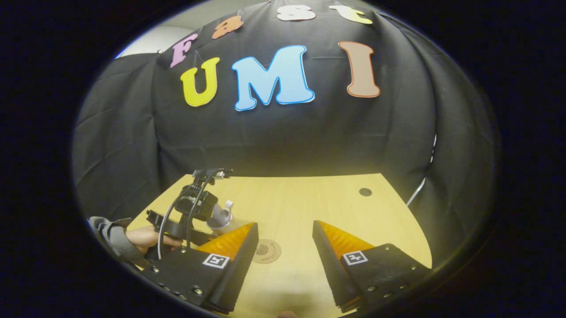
Between the spot at pixel (x=214, y=120) and the coaster at (x=266, y=251), what's the distance (millimetres)? Roughly is fine.
693 mm.
Please report the distance between the lens and the spot at pixel (x=214, y=120). [millimetres] Roughly is fine.
646 mm.
Depth reading at the coaster at (x=266, y=251) (millimetres)? Roughly is fine.
305 mm.
closer one? the yellow wooden table at (x=309, y=198) / the cup at (x=219, y=219)
The cup.
What is the distance between the camera and the spot at pixel (x=252, y=151) (millimetres)? Roughly is fine.
672 mm.
What's the range from the camera to the spot at pixel (x=243, y=117) (millimetres)? Roughly is fine.
603 mm.
Tell me the distance from the viewpoint to the spot at pixel (x=380, y=184). [millimetres] Roughly is fine.
511 mm.
Estimate, in the real 3D scene, the distance from the cup at (x=219, y=219) to the yellow wooden table at (x=309, y=198). [millimetres] Roughly is fine.
326 mm.
